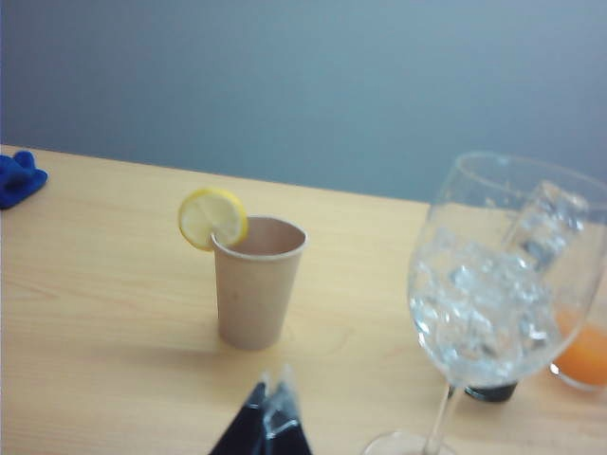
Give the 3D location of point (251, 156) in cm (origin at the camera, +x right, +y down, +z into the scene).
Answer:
(-20.6, -24.8, 148.3)

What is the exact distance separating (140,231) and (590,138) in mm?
1601

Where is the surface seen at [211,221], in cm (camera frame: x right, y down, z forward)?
(-7.8, -0.6, 33.2)

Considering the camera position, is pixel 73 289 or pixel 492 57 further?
pixel 492 57

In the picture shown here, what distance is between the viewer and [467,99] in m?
1.460

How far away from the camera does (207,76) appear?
1.349 m

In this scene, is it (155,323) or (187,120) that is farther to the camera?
(187,120)

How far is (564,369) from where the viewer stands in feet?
1.205

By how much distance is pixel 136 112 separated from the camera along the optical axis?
1.361 metres

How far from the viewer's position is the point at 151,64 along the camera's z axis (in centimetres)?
130.7

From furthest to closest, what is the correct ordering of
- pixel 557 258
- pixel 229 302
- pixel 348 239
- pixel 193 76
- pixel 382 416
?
pixel 193 76, pixel 348 239, pixel 229 302, pixel 382 416, pixel 557 258

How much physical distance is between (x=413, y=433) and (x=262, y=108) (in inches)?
49.63

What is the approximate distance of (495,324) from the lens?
0.177 metres

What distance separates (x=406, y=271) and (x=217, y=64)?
1081 millimetres

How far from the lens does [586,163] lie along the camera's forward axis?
1.575 m

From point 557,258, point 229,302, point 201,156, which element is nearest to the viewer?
point 557,258

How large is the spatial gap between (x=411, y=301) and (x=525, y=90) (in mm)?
1509

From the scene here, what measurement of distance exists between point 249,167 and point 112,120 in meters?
0.449

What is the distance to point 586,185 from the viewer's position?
0.191m

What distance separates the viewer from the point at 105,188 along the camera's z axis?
61.4 centimetres

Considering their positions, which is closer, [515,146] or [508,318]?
[508,318]

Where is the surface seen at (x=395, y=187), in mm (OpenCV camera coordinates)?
(310, -153, 1580)

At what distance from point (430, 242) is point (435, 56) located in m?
1.374
